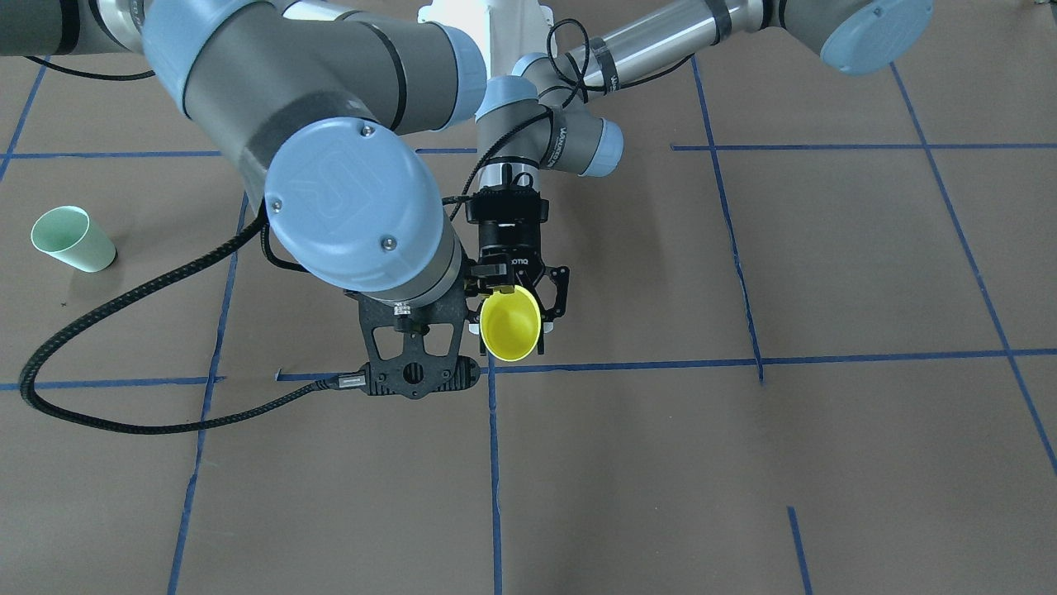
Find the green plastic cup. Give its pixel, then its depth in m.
(69, 233), 0.842 m
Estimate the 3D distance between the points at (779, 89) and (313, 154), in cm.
105.7
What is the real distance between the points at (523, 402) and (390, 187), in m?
0.596
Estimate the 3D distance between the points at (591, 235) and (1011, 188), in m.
0.767
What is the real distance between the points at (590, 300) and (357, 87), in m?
0.604
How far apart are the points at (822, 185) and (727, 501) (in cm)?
58.1
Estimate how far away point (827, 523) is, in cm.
76.6
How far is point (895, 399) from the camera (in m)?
0.845
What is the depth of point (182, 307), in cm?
85.2
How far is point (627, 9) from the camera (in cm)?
115.0
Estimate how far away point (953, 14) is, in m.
1.196
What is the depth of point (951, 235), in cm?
96.8
